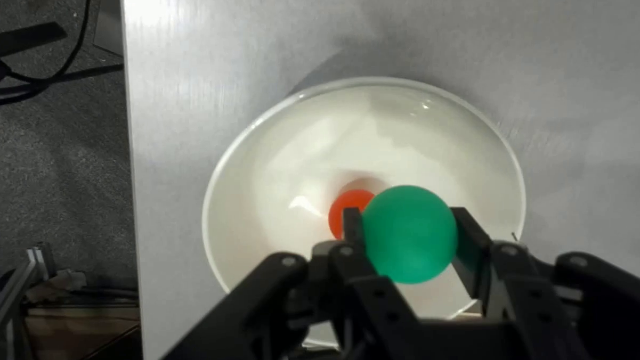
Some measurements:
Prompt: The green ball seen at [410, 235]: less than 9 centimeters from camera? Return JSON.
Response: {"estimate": false}

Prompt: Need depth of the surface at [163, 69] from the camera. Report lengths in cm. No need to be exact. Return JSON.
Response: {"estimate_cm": 24}

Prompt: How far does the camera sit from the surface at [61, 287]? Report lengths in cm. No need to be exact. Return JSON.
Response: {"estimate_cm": 129}

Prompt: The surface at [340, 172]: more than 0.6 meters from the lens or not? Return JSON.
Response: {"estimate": false}

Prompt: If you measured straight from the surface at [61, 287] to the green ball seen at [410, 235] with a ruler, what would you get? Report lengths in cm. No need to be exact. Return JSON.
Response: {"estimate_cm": 147}

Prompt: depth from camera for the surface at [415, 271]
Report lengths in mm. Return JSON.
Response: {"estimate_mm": 150}

